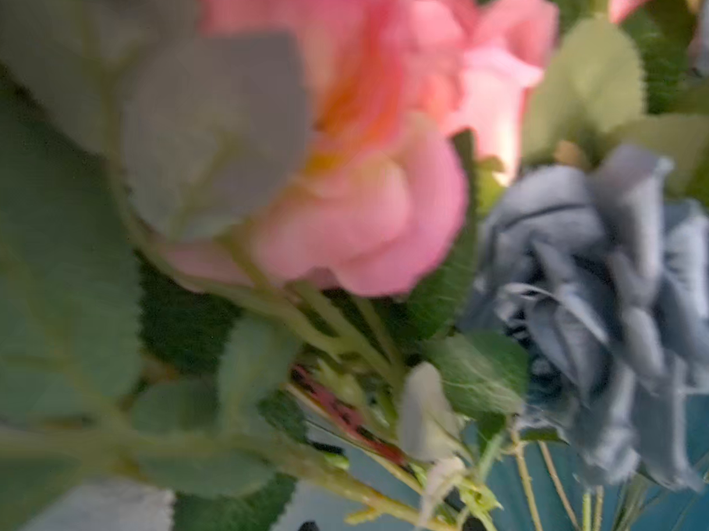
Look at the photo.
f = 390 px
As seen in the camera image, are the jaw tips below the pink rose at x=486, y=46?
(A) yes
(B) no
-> A
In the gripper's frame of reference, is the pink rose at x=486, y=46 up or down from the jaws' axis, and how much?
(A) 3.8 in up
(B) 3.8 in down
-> A
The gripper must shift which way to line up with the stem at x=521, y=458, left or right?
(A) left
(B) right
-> B
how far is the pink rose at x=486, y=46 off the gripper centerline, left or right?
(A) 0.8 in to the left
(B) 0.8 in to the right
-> B
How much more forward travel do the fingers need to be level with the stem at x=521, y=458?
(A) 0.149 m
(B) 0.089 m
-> B
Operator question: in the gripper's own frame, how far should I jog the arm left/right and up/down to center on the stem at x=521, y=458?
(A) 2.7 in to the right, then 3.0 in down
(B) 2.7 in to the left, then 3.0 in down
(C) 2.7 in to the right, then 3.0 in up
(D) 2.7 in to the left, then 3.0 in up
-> A
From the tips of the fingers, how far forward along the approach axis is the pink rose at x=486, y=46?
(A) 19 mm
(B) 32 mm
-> B
